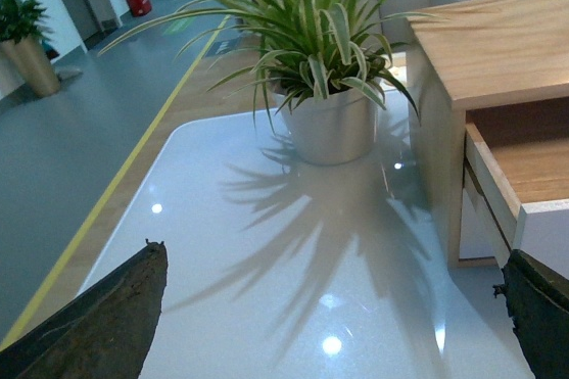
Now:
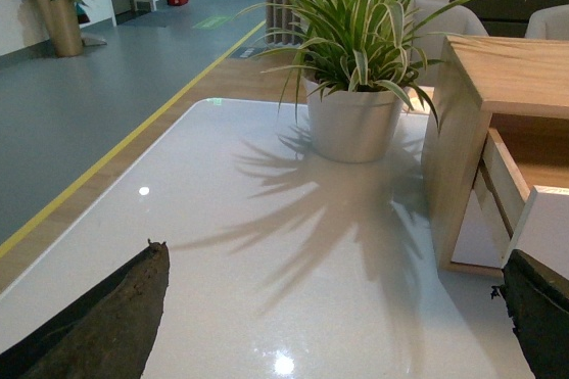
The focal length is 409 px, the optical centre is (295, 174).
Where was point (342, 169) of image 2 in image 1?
[332, 172]
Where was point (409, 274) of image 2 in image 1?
[419, 280]
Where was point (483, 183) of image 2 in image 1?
[472, 184]
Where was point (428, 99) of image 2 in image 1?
[402, 87]
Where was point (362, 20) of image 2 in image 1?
[312, 22]
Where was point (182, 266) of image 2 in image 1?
[189, 324]
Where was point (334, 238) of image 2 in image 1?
[336, 256]
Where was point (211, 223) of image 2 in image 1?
[210, 267]
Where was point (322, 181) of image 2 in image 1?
[313, 192]
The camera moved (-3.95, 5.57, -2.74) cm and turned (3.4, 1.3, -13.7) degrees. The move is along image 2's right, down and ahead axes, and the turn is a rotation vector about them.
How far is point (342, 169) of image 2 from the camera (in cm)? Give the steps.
Match in image 1: (332, 172)
Lens distortion: small
Without the rotation = (332, 172) rotated by (-3.4, -1.3, 13.7) degrees = (319, 204)
Shift in y = 204 - 169 = 35 px
Pixels from centre = 204 - 174 = 30 px
Depth = (focal length * move down - pixels from centre * move ahead) / shift = (409 * 5.57 - 30 * (-2.74)) / 35 = (2278.13 - (-82.2)) / 35 = 2360.33 / 35 = 67.4 cm
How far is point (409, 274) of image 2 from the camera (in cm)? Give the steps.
Match in image 1: (419, 280)
Lens distortion: small
Without the rotation = (419, 280) rotated by (-3.4, -1.3, 13.7) degrees = (379, 331)
Shift in y = 331 - 274 = 57 px
Pixels from centre = 331 - 174 = 157 px
Depth = (focal length * move down - pixels from centre * move ahead) / shift = (409 * 5.57 - 157 * (-2.74)) / 57 = (2278.13 - (-430.18)) / 57 = 2708.31 / 57 = 47.5 cm
